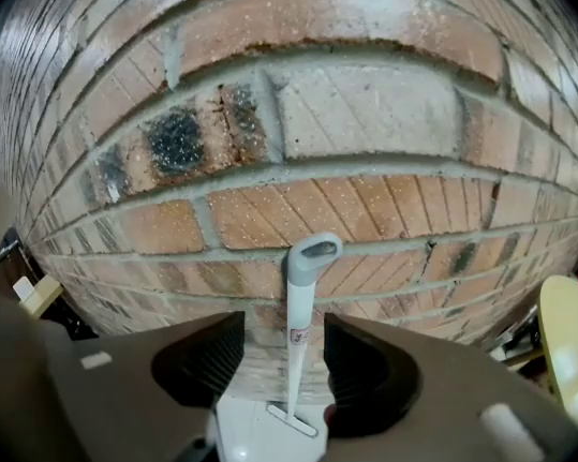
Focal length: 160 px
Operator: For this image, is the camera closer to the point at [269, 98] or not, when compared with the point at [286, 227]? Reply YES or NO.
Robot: YES
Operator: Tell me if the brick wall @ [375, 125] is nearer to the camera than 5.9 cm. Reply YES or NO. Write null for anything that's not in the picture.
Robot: NO
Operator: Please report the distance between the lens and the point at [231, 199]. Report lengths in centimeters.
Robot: 10.7 cm
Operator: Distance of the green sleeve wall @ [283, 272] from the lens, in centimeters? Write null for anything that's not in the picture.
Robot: null
